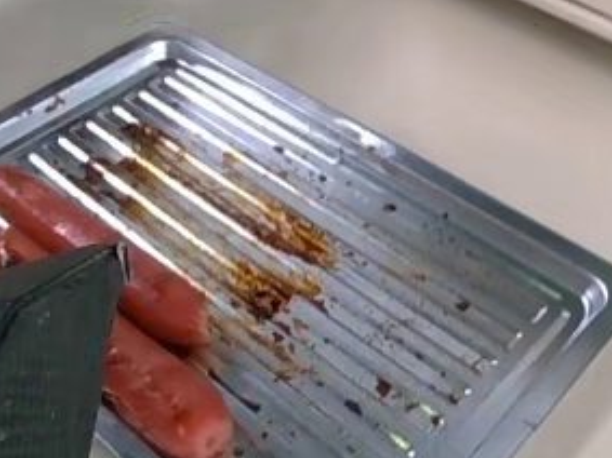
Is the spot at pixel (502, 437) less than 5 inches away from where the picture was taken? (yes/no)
no

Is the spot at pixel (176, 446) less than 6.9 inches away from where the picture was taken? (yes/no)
no

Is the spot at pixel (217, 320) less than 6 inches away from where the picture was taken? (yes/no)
no

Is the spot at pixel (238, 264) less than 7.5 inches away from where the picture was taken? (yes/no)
no

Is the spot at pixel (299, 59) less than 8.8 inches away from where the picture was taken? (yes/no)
no

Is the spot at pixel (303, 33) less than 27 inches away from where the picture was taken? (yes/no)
yes

